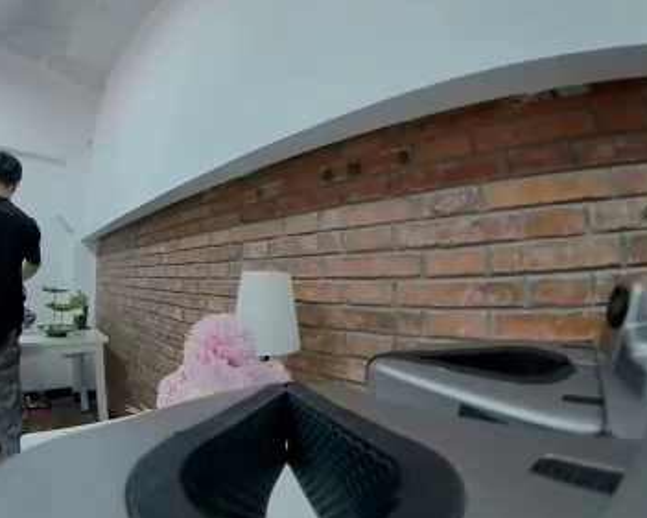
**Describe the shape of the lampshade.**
The lampshade is a tapered cylinder, slightly narrower at the top than at the bottom.

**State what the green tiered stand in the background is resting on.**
The green tiered stand is on a white table.

**Find the distance between the flowers @ (x=220, y=351) and the spot at pixel (x=181, y=93).**
Around 44 inches

**How much more remote from the camera is the spot at pixel (x=454, y=113) than the flowers @ (x=220, y=351)?**
Around 13 inches

**Please tell me the depth of the spot at pixel (x=435, y=168) as seen from the camera.**
Around 22 inches

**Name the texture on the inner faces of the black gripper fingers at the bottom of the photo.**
A raised, bumpy grid-like texture

